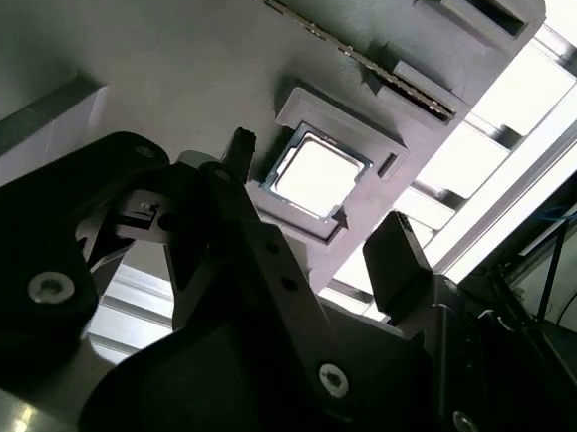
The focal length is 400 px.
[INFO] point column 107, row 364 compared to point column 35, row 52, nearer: Point column 107, row 364.
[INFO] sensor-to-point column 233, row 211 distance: 0.099 m.
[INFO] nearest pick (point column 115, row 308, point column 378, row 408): Point column 378, row 408.
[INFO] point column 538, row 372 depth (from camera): 0.095 m.
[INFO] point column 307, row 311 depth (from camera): 0.076 m.
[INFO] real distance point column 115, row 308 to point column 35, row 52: 0.155 m.
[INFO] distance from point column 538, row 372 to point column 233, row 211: 0.084 m.
